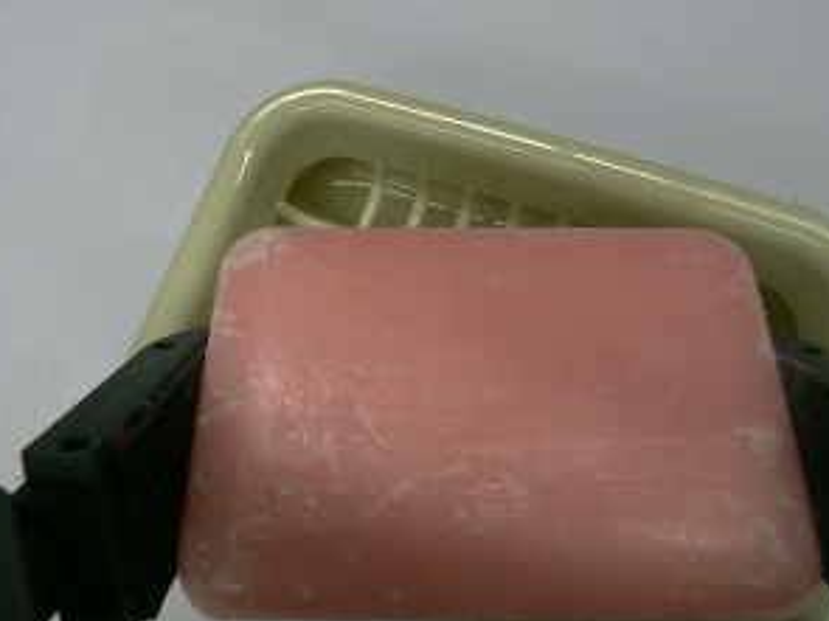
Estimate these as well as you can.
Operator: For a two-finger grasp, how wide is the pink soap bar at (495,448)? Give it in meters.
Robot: 0.048 m
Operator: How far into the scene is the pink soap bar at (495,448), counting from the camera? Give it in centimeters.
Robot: 7.0 cm
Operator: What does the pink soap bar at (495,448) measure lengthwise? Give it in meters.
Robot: 0.071 m
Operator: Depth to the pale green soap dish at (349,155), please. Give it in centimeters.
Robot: 12.7 cm
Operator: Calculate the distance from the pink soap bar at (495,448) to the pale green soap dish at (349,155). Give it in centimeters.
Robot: 7.9 cm
